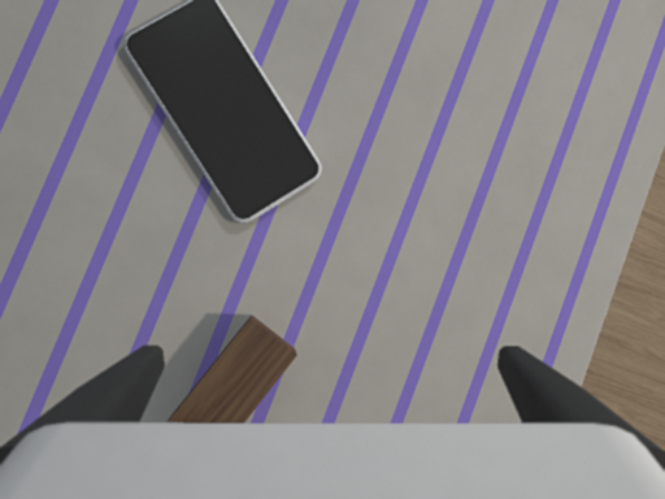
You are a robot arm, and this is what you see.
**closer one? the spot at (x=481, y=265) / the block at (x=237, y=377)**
The block at (x=237, y=377).

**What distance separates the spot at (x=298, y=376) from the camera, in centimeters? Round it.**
About 37 cm.

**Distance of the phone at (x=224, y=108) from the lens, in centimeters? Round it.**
About 36 cm.

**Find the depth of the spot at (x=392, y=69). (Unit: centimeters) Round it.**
About 38 cm.

